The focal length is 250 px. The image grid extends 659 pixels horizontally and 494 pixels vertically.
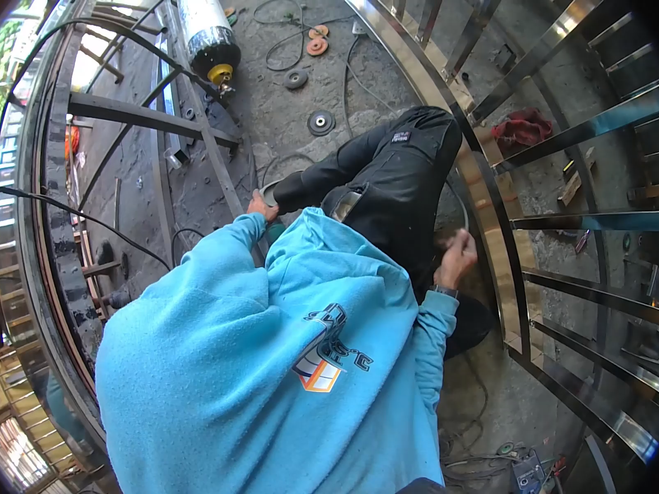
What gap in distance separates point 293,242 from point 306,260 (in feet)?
0.235

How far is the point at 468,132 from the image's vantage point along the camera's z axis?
0.480 meters

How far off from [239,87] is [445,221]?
0.964m

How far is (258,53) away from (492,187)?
1.013 meters

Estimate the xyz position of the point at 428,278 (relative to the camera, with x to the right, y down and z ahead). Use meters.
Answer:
(0.204, 0.064, 0.494)

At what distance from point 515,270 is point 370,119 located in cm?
62.8

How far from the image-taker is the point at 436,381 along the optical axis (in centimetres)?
38.7

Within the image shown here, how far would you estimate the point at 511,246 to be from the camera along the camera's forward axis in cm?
47.8

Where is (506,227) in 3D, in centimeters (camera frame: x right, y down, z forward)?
(40.2, -4.6, 47.1)

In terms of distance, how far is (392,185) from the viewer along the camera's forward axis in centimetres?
42.7

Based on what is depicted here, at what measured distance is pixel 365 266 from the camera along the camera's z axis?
370 millimetres

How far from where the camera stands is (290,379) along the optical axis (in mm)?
145

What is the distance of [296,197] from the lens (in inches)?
24.63

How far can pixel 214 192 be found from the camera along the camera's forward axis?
0.937m

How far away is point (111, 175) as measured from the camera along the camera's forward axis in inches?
45.60

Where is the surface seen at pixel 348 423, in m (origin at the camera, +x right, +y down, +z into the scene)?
(0.014, 0.116, 0.138)

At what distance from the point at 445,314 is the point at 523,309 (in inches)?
10.63

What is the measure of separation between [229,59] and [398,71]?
64.2 cm
